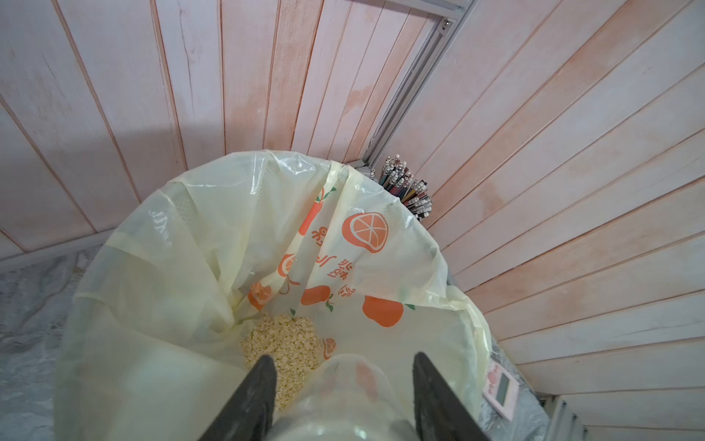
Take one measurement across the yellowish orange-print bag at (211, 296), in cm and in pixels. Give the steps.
True span ≈ 24.9 cm
Opposite edges: (71, 309), (447, 276)
Apparent span = √((447 - 71)² + (309 - 276)²) = 377 px
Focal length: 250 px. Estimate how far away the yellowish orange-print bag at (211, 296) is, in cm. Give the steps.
Depth = focal length × true span / apparent span = 250 × 24.9 / 377 = 16.5 cm
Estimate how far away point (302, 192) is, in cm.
24.5
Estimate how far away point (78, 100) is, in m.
0.27
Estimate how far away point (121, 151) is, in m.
0.34
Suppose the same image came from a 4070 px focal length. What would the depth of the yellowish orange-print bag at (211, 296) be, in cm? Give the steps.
Depth = focal length × true span / apparent span = 4070 × 24.9 / 377 = 268.8 cm
